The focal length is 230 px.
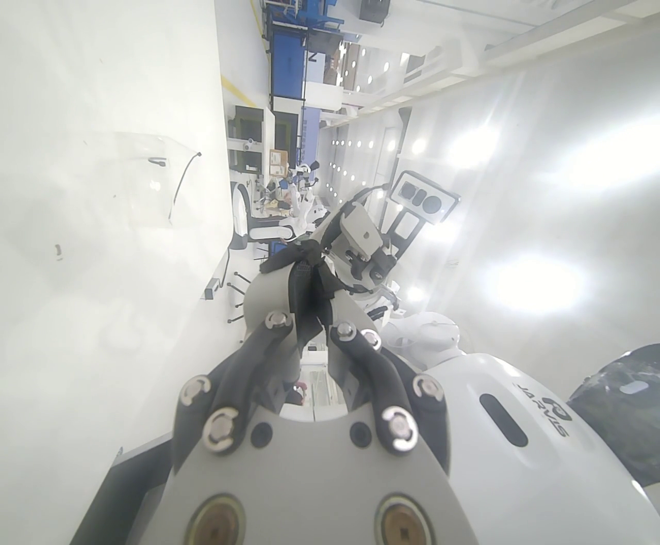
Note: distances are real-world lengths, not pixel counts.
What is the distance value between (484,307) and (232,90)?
4.893 metres

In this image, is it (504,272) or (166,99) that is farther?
(504,272)

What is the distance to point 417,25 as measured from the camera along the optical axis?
3909 millimetres

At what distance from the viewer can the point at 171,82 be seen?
32.1cm

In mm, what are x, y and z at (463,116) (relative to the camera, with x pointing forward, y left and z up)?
(4248, -2696, 2845)

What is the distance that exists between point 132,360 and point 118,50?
315 millimetres

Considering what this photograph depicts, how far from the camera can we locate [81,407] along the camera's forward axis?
0.196 metres

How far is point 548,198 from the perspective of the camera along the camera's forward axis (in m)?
3.192

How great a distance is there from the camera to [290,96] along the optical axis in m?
4.626

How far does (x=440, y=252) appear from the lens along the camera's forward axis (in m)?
4.644

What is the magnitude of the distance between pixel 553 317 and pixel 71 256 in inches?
179.13

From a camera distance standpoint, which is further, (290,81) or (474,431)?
(290,81)

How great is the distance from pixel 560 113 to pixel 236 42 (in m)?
4.349

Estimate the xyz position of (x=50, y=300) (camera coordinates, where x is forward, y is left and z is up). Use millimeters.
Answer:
(167, 193, -22)

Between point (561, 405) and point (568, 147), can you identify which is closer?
point (561, 405)

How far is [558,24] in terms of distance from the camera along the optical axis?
10.255ft

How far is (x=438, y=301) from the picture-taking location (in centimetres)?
464.8
